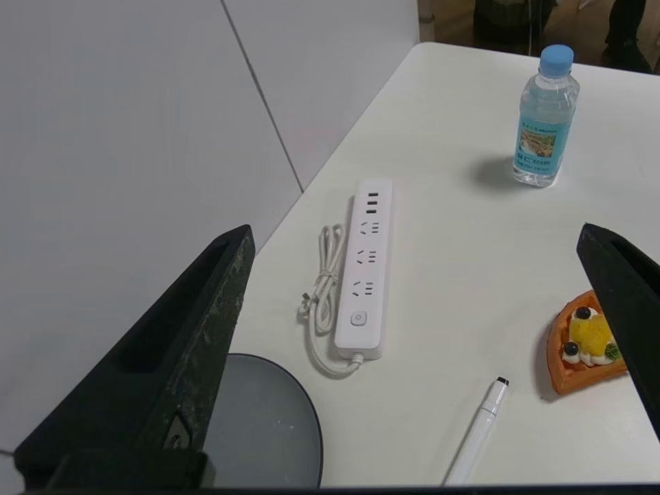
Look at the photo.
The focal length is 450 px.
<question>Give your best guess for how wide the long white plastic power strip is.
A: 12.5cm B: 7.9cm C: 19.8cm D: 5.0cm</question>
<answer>D</answer>
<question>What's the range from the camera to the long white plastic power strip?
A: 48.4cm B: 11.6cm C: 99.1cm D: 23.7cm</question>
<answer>A</answer>
